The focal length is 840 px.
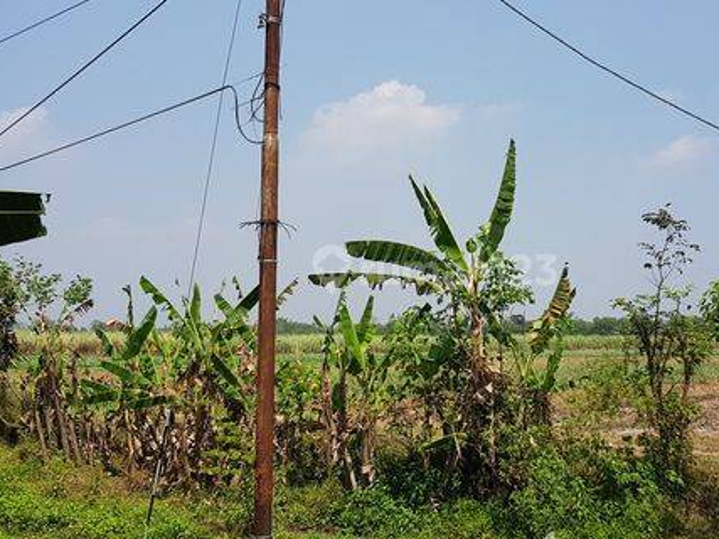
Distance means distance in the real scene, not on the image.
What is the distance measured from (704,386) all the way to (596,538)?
20.6m

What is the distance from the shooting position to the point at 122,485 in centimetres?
1217

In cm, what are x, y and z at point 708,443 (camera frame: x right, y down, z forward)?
(590, 296, 1376)

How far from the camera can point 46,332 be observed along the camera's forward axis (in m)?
14.2

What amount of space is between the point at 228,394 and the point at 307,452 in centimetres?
136

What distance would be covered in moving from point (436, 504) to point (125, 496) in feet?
14.4

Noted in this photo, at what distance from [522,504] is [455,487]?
1.41 meters

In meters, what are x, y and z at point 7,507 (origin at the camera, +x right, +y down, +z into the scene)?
(-4.52, 3.08, 11.29)

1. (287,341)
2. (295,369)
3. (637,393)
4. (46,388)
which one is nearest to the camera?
(637,393)

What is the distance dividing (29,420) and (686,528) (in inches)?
419

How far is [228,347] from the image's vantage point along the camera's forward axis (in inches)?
473

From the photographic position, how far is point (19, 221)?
22.9 ft

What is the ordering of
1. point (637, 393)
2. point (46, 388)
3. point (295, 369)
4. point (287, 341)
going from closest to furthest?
1. point (637, 393)
2. point (295, 369)
3. point (46, 388)
4. point (287, 341)

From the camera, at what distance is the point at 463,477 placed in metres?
10.7

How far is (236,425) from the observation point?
11522 mm

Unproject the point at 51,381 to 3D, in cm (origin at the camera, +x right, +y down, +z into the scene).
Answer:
(-486, 178, 1381)

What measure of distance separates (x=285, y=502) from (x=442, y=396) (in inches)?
94.9

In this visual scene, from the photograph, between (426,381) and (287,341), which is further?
(287,341)

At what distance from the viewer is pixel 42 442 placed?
13.7m

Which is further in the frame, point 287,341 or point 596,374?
point 287,341

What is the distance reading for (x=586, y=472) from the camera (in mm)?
9873

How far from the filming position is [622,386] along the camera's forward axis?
9568mm
